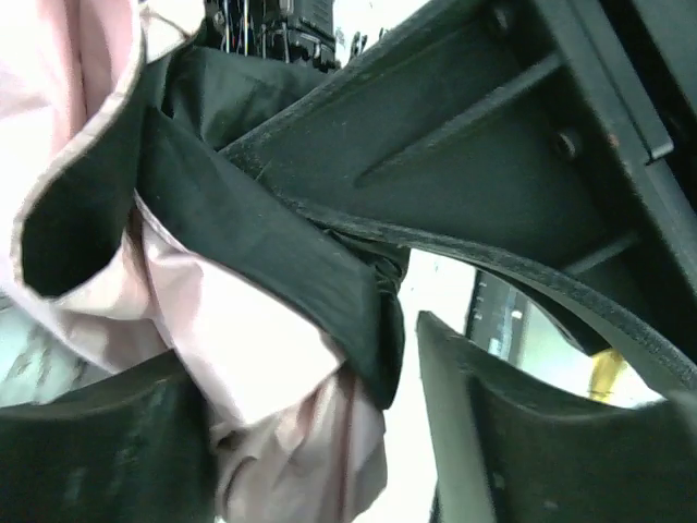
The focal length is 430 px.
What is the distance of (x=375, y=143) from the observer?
94 mm

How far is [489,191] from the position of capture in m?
0.09

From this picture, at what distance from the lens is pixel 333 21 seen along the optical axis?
0.574ft

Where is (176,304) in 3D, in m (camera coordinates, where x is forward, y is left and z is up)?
(0.093, 0.038, -0.008)

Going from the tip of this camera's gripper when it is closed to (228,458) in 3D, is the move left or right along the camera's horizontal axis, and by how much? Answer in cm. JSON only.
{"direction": "left", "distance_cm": 2.4}

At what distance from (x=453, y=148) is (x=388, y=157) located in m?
0.01

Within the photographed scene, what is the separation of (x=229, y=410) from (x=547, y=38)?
3.81 inches

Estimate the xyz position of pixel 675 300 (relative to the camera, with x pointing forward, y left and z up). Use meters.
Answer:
(0.078, -0.060, -0.006)

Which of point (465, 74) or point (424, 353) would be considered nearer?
point (465, 74)

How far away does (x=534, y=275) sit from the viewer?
0.274 feet

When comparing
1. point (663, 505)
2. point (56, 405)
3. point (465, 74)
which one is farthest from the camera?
point (465, 74)

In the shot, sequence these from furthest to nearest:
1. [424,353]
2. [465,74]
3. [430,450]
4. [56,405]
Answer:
[430,450]
[424,353]
[465,74]
[56,405]

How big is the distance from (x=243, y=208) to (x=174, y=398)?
0.139 ft

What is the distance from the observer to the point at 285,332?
9.6 centimetres

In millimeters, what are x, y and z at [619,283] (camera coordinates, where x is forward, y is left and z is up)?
(86, -54, -3)

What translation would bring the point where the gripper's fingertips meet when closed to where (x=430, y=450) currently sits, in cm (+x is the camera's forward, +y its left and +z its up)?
(14.1, -6.1, -10.7)

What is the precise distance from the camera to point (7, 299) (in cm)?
9.9

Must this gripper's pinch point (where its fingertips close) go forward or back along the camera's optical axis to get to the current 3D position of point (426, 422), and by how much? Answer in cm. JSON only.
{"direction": "forward", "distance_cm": 13.2}

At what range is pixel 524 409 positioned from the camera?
0.07m

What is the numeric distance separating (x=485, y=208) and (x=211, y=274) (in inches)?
2.36

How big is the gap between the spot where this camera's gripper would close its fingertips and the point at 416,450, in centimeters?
16.7

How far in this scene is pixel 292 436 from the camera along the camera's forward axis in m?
0.10

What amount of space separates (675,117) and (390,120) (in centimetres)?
5.3

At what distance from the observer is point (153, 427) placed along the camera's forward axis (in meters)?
0.08

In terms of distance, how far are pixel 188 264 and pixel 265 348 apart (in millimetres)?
25

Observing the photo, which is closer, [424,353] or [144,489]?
[144,489]

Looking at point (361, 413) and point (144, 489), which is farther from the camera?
point (361, 413)
